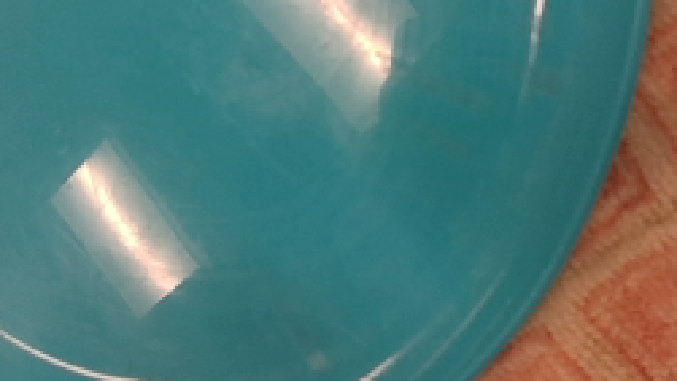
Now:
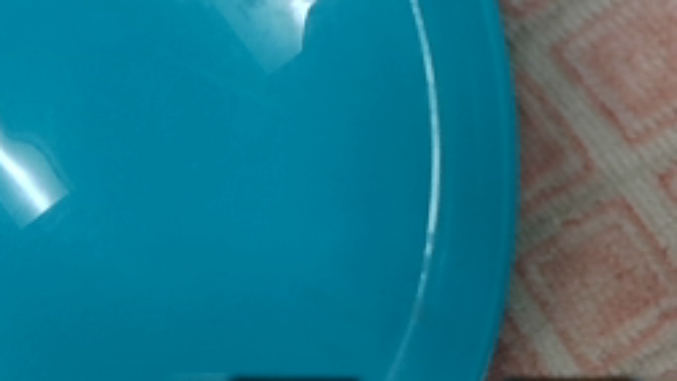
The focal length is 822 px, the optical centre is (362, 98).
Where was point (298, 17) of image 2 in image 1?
moved
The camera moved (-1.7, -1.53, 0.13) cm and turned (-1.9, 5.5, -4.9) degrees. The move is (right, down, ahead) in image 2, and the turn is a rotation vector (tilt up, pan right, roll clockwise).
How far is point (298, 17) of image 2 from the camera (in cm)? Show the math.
Same point in image 1: it moved, so can't triangulate
Depth ≈ 11.6 cm
